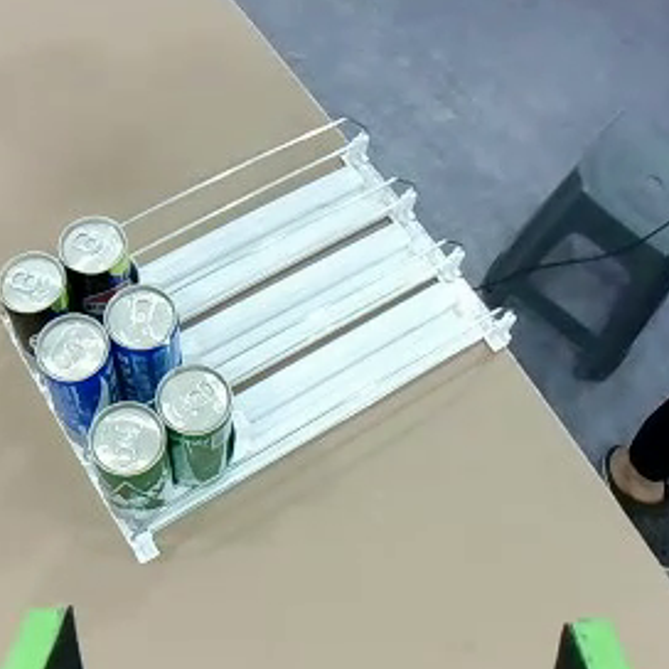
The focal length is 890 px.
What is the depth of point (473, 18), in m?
2.147
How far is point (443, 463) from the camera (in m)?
0.736
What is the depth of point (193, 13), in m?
0.914
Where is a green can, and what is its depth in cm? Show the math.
Position in the image: (193, 392)
Endpoints: (166, 424), (232, 424)
Apparent span = 232 - 166 = 66 px
Actual span ≈ 4.4 cm
Distance = focal length * actual span / apparent span = 890 * 4.4 / 66 = 59.3 cm
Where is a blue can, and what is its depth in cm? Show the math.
Position in the image: (138, 318)
Endpoints: (113, 351), (177, 336)
Apparent span = sqrt((177 - 113)^2 + (351 - 336)^2) = 66 px
Actual span ≈ 4.6 cm
Distance = focal length * actual span / apparent span = 890 * 4.6 / 66 = 62.0 cm
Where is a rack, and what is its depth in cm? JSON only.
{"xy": [318, 298], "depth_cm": 78.3}
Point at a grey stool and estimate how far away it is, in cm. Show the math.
Position in the image: (635, 175)
Endpoints: (551, 196), (668, 290)
Apparent span = sqrt((668 - 551)^2 + (290 - 196)^2) = 150 px
Actual span ≈ 27.3 cm
Distance = focal length * actual span / apparent span = 890 * 27.3 / 150 = 162.0 cm
